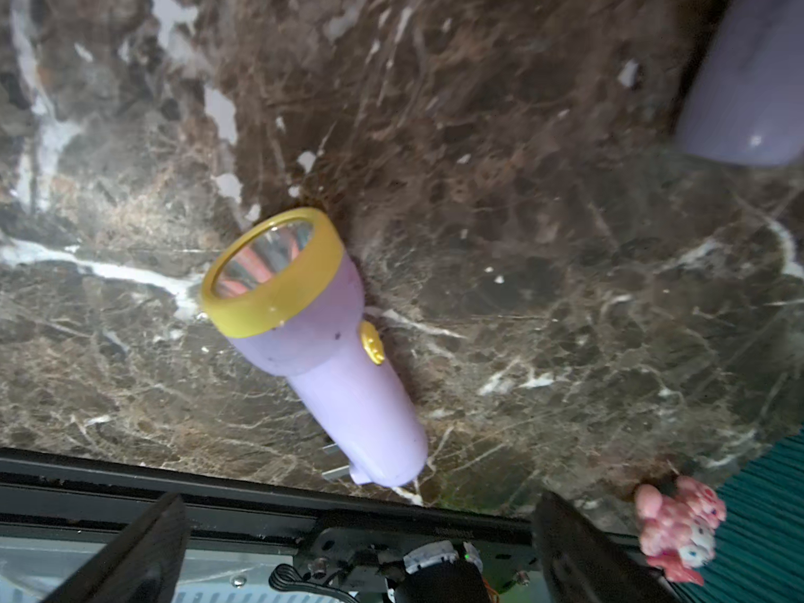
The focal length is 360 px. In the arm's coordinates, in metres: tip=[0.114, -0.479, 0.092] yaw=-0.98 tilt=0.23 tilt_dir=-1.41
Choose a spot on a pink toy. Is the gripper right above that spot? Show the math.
Pink toy: at (680, 520)
Where the gripper would land: (333, 402)
Error right in the picture ≈ 0.246 m
Error up in the picture ≈ -0.163 m
Picture right, in the arm's axes = (cos(yaw), sin(yaw)) = (cos(-0.98), sin(-0.98)) = (0.557, -0.830)
Picture up, in the arm's axes = (-sin(yaw), cos(yaw)) = (0.830, 0.557)
Move = error right × picture right + error up × picture up = 0.246 × (0.557, -0.830) + (-0.163) × (0.830, 0.557) = (0.002, -0.295) m
Target = tip + move = (0.114, -0.479) + (0.002, -0.295) = (0.116, -0.774) m
Distance to move = √(0.002² + (-0.295)²) = 0.295 m
Lined up (within 0.02 m)? 0.295 ≥ 0.02, so no
